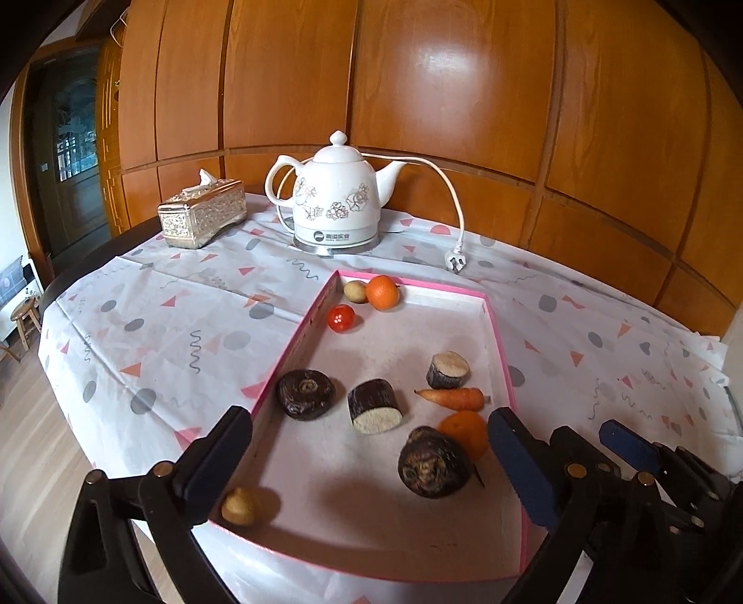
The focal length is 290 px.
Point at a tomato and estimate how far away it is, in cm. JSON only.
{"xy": [342, 317], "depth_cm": 27.6}
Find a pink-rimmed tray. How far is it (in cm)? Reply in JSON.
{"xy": [339, 506], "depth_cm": 15.6}
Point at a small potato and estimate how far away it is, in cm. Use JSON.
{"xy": [354, 290], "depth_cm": 32.4}
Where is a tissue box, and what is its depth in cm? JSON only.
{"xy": [194, 214], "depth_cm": 42.1}
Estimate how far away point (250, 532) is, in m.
0.13
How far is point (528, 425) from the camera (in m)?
0.21
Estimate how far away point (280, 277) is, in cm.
37.2
